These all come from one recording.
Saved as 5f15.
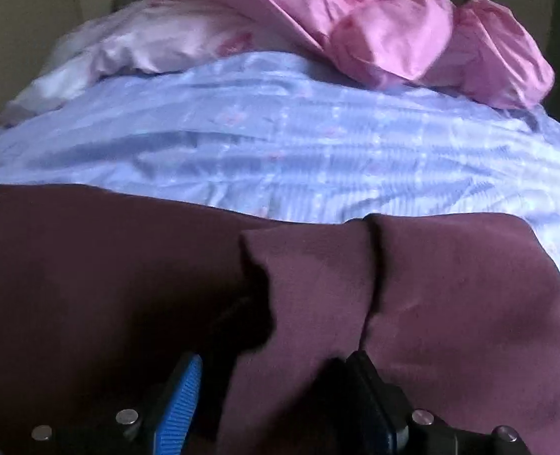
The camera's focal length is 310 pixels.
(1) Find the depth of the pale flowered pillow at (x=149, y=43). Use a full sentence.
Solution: The distance from the camera to the pale flowered pillow at (x=149, y=43) is 47.1 cm.
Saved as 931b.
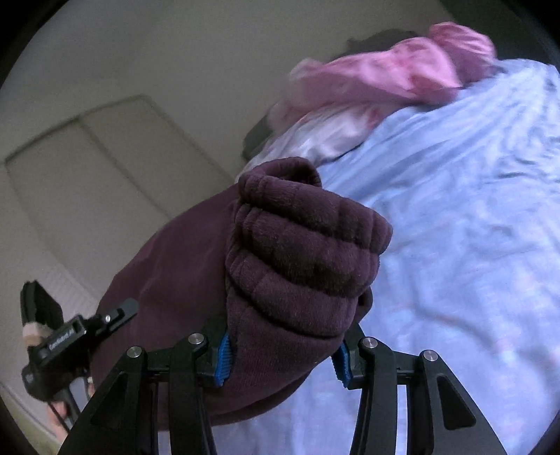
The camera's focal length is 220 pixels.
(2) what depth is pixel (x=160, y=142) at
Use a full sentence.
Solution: The distance from the camera to pixel (x=160, y=142) is 166.0 cm.
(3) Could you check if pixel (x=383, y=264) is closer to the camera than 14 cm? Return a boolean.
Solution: False
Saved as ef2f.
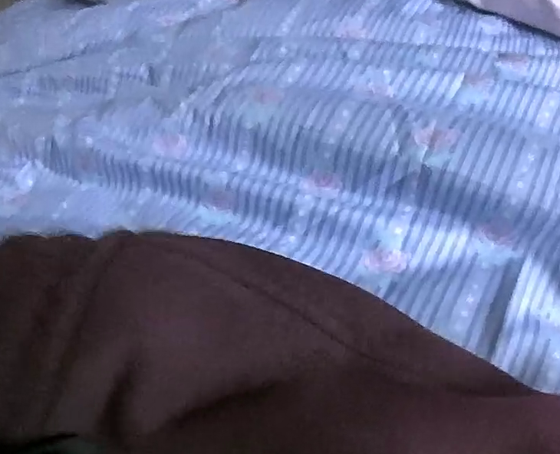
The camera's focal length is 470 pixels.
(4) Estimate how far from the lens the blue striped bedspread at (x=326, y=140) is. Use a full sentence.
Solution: The distance from the camera to the blue striped bedspread at (x=326, y=140) is 26.9 cm.
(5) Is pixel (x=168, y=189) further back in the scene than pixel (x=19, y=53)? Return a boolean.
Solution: False
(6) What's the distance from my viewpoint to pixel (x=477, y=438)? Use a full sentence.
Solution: The photo places pixel (x=477, y=438) at a depth of 11.3 cm.
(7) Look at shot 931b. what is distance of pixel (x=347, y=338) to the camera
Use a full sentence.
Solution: The z-distance from the camera to pixel (x=347, y=338) is 8.1 cm.
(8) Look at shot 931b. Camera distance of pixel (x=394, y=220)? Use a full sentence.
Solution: Relative to the camera, pixel (x=394, y=220) sits at a depth of 31.1 cm.
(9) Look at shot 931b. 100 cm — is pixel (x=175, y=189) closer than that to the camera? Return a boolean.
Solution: False
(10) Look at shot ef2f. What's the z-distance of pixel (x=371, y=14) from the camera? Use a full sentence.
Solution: The photo places pixel (x=371, y=14) at a depth of 37.7 cm.
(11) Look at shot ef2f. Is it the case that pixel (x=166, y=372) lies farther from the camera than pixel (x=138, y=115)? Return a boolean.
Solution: False
